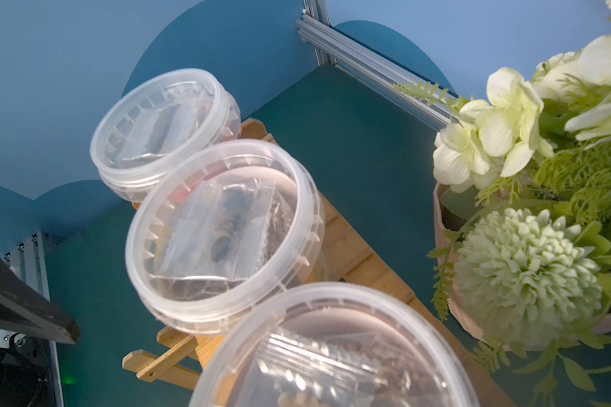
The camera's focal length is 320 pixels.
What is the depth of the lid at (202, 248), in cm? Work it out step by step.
Real span ≈ 6.6 cm
Edges: (137, 291), (310, 177)
Apparent span = √((310 − 137)² + (291 − 177)²) = 207 px
Depth = focal length × real span ÷ apparent span = 320 × 6.6 ÷ 207 = 10.2 cm
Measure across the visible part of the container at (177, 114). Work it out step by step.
Real span ≈ 6.4 cm
Edges: (98, 170), (223, 87)
Apparent span = √((223 − 98)² + (170 − 87)²) = 150 px
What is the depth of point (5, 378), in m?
0.437
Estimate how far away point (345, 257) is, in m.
0.168
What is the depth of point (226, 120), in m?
0.143
